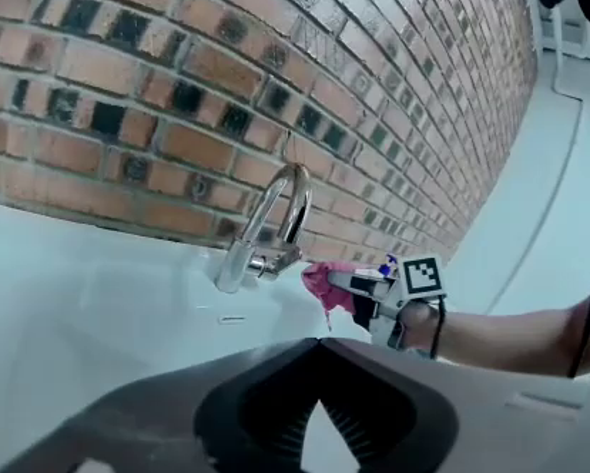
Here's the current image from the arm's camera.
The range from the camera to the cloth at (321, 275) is 15.0 inches.
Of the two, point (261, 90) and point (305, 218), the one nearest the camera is point (305, 218).
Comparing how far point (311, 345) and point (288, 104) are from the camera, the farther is point (288, 104).
